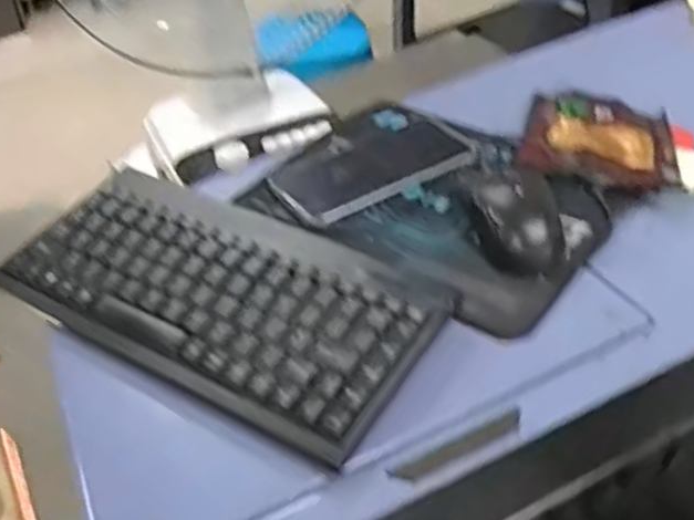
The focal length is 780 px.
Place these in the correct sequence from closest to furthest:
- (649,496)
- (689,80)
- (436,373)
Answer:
(649,496), (436,373), (689,80)

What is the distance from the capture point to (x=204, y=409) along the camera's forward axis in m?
0.440

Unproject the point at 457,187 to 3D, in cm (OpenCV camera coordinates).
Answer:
(8.6, -5.6, 61.4)

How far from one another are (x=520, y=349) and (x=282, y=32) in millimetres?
700

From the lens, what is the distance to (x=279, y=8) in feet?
3.478

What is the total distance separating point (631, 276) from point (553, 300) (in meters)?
0.058

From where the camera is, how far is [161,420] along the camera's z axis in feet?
1.422

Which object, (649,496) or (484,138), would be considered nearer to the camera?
(649,496)

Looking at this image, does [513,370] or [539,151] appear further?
[539,151]

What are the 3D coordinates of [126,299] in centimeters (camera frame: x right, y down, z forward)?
(-14.4, 2.6, 50.4)

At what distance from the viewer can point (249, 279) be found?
0.503m

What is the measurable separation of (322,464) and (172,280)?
0.552 ft

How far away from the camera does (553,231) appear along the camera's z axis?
549 mm

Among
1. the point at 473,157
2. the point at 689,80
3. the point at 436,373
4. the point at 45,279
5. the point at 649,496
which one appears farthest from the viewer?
the point at 689,80

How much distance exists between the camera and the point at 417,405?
1.466ft

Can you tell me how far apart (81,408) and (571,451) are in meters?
0.275

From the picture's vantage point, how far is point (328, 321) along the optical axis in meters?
0.476

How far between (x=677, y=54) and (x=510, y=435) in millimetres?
496

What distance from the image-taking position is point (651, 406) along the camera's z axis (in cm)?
45.8

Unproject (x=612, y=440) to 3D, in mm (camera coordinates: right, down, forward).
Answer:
(147, 101, 442)

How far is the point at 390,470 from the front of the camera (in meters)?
0.421

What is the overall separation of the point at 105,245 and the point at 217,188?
4.47 inches

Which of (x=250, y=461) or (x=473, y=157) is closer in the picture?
(x=250, y=461)
